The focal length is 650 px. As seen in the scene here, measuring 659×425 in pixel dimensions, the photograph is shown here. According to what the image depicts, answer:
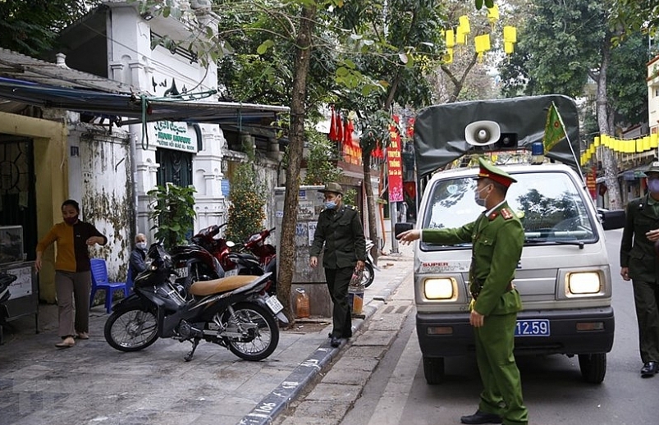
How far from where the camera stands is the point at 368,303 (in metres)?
11.3

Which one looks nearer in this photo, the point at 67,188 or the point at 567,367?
the point at 567,367

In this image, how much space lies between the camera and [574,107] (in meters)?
7.29

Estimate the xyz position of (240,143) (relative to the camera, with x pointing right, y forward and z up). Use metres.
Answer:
(-2.22, 16.18, 1.70)

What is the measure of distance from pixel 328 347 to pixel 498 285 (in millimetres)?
3550

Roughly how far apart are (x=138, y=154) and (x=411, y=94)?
313 inches

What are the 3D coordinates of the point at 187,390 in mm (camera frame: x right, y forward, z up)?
(-1274, 5840, -1594)

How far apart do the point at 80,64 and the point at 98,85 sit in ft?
17.7

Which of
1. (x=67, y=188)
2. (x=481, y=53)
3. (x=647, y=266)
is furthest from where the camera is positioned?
(x=481, y=53)

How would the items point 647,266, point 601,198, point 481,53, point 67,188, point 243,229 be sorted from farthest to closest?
point 601,198
point 481,53
point 243,229
point 67,188
point 647,266

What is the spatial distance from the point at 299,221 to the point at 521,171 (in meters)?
3.79

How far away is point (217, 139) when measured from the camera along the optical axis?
13371 millimetres

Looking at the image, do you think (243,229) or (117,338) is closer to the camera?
(117,338)

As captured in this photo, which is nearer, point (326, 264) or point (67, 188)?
point (326, 264)

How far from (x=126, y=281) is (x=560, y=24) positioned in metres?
25.5

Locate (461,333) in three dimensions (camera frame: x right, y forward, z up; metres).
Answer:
(1.07, 5.26, -0.98)

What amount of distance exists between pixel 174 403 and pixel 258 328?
59.3 inches

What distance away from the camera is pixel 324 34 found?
14268mm

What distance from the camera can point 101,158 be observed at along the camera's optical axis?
10202mm

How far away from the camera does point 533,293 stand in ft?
17.3

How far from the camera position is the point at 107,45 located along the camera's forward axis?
36.3ft

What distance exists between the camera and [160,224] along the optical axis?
10184 mm

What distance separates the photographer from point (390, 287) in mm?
13476
